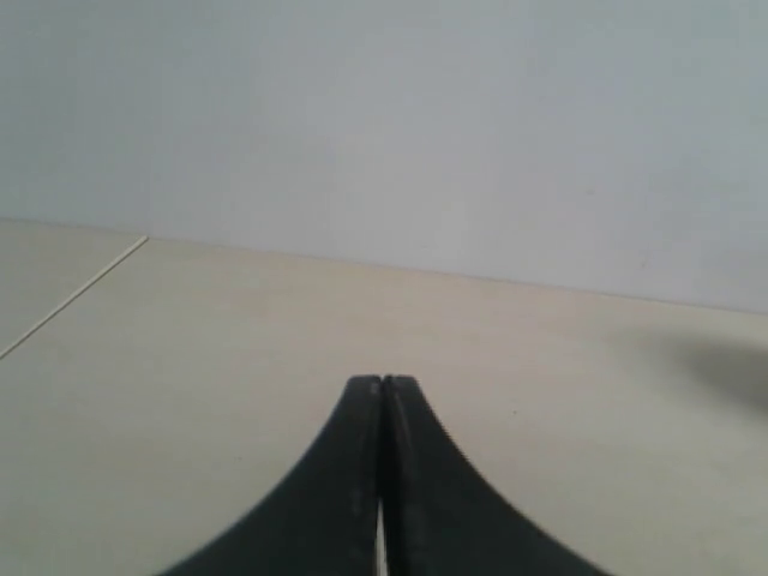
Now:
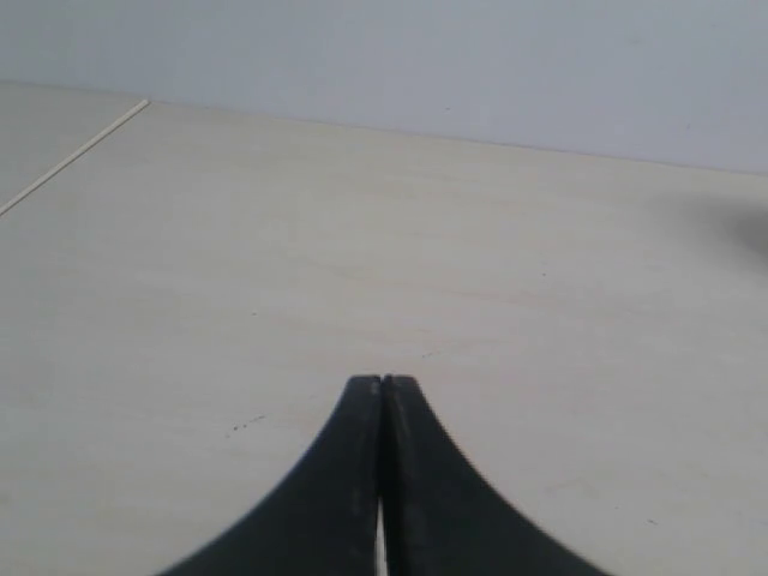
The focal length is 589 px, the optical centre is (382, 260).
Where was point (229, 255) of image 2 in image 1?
[217, 395]
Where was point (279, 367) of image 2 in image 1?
hidden
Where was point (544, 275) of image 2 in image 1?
[512, 411]
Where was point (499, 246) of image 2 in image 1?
[471, 381]
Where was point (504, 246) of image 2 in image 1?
[475, 381]
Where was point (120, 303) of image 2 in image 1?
[112, 448]
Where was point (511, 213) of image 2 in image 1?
[482, 346]
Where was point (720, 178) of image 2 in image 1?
[673, 308]
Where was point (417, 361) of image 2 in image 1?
hidden
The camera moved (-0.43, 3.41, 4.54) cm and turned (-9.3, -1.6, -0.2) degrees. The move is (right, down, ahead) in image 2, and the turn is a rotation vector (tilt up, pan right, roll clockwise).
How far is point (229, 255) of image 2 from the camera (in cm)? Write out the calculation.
Match in image 1: (217, 395)
Lens distortion: small
Corrected for the turn = (217, 395) rotated by (9.3, 1.6, 0.2) degrees = (238, 296)
Parallax in y = 296 - 255 = 41 px
Pixels from centre = 296 - 260 = 36 px
Depth = (focal length * move down - pixels from centre * move ahead) / parallax = (589 * 3.41 - 36 * 4.54) / 41 = (2008.49 - 163.44) / 41 = 1845.05 / 41 = 45.0 cm
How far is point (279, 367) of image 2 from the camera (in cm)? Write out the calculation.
Match in image 1: hidden, so can't triangulate
Depth by eye ≈ 36.6 cm
